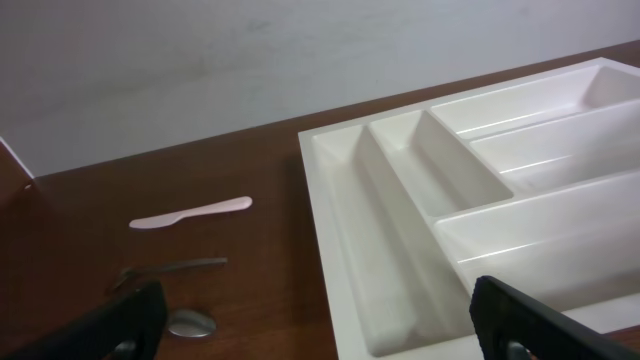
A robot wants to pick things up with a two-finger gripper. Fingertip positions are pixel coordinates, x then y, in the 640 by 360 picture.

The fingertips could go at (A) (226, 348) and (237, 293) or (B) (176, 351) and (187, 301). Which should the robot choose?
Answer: B

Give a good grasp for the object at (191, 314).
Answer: [[181, 357], [197, 295]]

